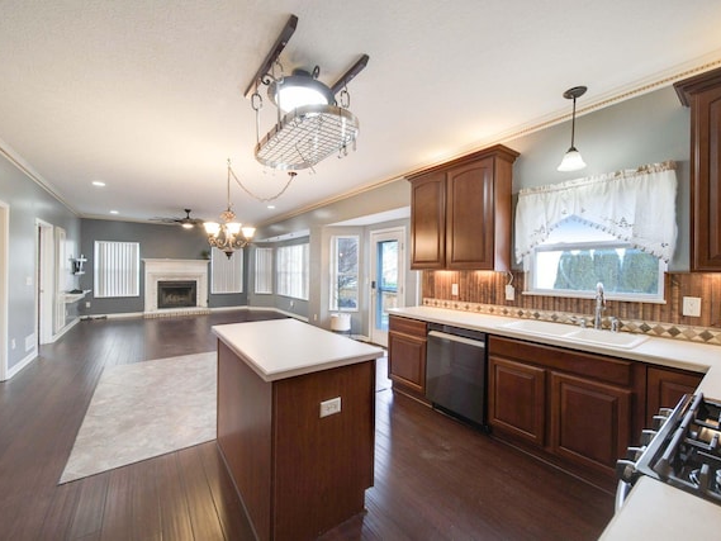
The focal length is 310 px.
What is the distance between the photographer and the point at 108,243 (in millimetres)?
7999

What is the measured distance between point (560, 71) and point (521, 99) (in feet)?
1.10

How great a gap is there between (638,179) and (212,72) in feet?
9.77

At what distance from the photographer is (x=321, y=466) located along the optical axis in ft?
5.16

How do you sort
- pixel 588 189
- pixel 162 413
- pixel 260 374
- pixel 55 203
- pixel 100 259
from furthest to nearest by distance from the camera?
pixel 100 259
pixel 55 203
pixel 162 413
pixel 588 189
pixel 260 374

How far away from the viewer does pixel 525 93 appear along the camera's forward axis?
2.27 m

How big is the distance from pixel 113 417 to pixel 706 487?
3.73m

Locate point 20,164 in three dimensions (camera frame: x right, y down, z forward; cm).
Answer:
(-414, -130, 375)

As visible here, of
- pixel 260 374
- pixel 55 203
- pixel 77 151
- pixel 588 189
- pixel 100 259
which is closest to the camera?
pixel 260 374

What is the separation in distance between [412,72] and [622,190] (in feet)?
5.62

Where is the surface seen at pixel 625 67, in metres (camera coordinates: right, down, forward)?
(1.69, -1.30, 1.99)

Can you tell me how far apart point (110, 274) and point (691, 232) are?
10.4 m

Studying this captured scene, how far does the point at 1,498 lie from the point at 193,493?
1.06m

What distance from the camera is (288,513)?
147 cm

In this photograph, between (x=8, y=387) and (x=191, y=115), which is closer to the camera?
(x=191, y=115)

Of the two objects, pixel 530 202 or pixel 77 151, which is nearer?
pixel 530 202

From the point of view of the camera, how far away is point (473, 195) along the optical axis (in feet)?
9.30

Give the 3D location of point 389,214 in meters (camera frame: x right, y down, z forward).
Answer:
(0.43, -0.83, 4.61)

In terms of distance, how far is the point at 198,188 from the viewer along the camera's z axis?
4.90m

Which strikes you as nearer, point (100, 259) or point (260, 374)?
point (260, 374)

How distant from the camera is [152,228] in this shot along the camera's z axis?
854cm

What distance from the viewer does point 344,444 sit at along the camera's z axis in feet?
5.41

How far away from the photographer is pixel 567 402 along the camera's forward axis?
2016 millimetres
